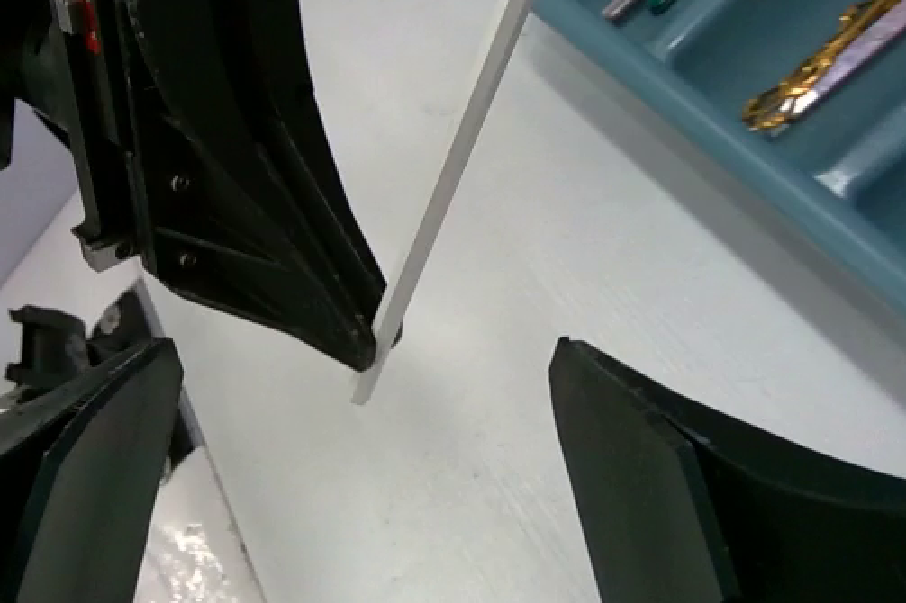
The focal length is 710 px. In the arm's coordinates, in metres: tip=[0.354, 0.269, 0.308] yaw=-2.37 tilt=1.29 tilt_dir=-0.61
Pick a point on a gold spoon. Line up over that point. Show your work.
Gold spoon: at (854, 36)
Going straight down, the gripper lands at: (686, 463)
Gap right in the picture: about 0.124 m
Gap up in the picture: about 0.210 m
Picture right, in the arm's axes = (cos(yaw), sin(yaw)) = (cos(-2.37), sin(-2.37)) = (-0.717, -0.697)
Picture up, in the arm's axes = (-sin(yaw), cos(yaw)) = (0.697, -0.717)
Move = gap right * picture right + gap up * picture up = 0.124 * (-0.717, -0.697) + 0.210 * (0.697, -0.717) = (0.057, -0.237) m
Target = tip + move = (0.354, 0.269) + (0.057, -0.237) = (0.411, 0.032) m
Length of the move = sqrt(0.057^2 + (-0.237)^2) = 0.244 m
Lined up before moving (within 0.02 m)? 0.244 >= 0.02, so no
